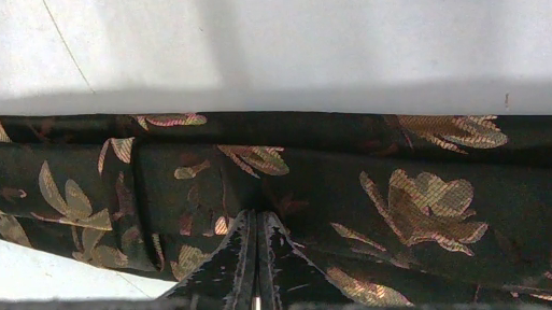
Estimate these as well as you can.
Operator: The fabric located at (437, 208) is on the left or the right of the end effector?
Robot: Right.
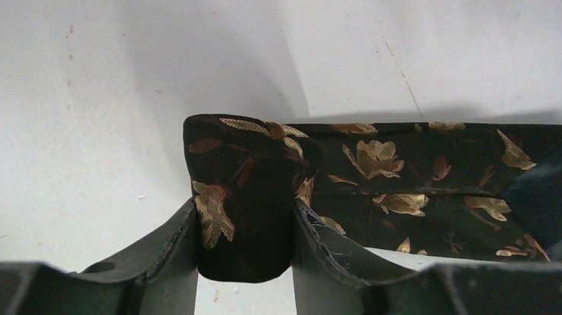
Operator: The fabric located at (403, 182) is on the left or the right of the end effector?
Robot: Right.
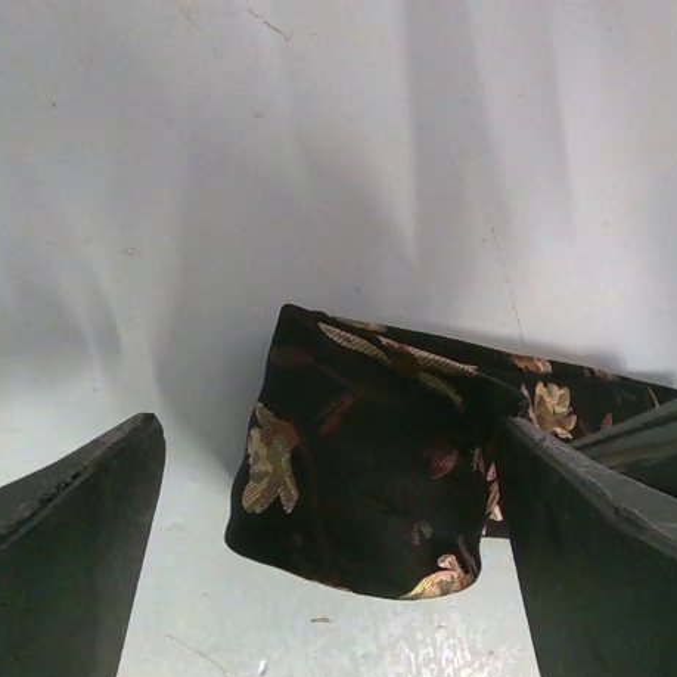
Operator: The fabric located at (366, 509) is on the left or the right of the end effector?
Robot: Right.
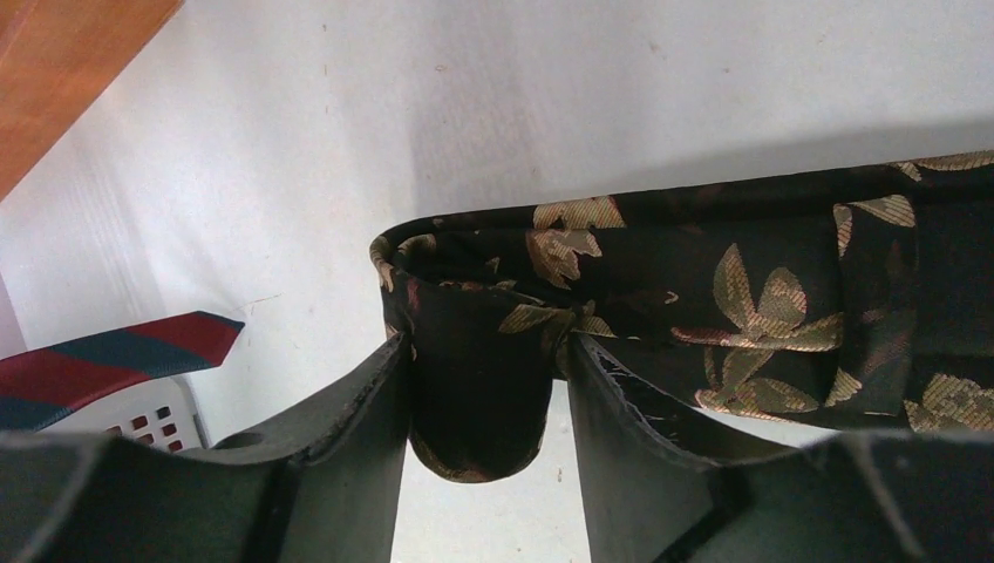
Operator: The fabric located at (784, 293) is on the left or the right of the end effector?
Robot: Right.
